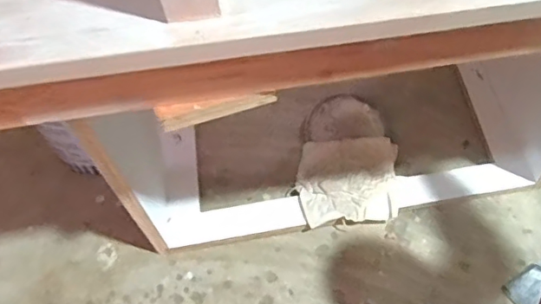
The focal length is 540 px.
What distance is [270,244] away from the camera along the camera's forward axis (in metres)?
0.830

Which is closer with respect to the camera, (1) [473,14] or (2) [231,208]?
(1) [473,14]

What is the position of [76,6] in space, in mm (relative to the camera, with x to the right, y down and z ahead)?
(-134, -102, 412)

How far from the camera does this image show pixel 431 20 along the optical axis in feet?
1.272

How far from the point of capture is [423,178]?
842mm

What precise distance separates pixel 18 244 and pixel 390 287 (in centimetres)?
56.7

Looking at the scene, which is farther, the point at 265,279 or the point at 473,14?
the point at 265,279

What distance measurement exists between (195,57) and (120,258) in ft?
1.734

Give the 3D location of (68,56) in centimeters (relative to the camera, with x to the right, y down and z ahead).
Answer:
(-13.3, -6.3, 39.0)

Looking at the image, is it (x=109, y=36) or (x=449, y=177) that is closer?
(x=109, y=36)

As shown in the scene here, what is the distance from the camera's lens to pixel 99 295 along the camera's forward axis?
81.6 centimetres

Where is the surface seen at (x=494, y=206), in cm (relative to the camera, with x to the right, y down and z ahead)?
(35.8, 8.6, 81.5)

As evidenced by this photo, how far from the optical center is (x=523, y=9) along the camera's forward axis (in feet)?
1.266

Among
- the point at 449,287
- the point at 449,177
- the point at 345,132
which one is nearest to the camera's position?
the point at 449,287

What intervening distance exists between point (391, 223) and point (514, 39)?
435mm

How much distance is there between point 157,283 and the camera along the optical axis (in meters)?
0.811

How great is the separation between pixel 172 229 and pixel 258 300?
6.87 inches

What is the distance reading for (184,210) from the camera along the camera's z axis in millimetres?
855

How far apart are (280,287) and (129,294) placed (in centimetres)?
21.9

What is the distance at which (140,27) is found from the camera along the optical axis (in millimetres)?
401

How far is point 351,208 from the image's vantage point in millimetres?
819

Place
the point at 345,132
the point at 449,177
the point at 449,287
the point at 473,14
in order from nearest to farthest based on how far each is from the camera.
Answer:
the point at 473,14 < the point at 449,287 < the point at 449,177 < the point at 345,132

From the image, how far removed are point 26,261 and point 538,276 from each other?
30.27 inches
